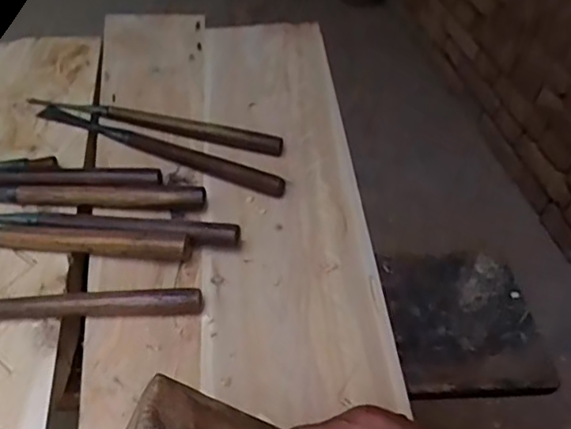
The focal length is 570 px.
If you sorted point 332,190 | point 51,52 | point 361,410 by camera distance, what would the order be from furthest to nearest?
point 51,52 → point 332,190 → point 361,410

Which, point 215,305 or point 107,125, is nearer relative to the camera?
point 215,305

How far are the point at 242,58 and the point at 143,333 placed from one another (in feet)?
1.251

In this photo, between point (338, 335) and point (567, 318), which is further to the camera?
point (567, 318)

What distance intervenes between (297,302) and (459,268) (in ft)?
0.686

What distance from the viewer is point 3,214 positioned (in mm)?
465

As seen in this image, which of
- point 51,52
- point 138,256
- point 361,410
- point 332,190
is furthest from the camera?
point 51,52

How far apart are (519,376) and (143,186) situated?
0.350 metres

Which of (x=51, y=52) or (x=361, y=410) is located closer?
(x=361, y=410)

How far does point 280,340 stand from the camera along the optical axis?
405 mm

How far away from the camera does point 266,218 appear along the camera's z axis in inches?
19.07

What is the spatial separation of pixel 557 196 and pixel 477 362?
117.4cm

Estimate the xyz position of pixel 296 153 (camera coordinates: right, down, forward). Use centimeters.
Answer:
(1.1, -5.8, 54.5)

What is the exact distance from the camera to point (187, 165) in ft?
1.701

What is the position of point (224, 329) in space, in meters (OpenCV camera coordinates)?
(-0.043, 0.081, 0.404)

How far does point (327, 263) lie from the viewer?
452 millimetres

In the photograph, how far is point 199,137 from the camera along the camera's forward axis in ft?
1.790

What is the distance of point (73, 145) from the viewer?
1.740 ft

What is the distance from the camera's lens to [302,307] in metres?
0.426

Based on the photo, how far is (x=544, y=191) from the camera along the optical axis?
5.006 ft

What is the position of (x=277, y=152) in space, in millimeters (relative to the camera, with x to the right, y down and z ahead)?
(-7, -58, 530)

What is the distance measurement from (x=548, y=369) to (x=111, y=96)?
0.484m

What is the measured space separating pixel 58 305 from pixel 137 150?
18.0cm
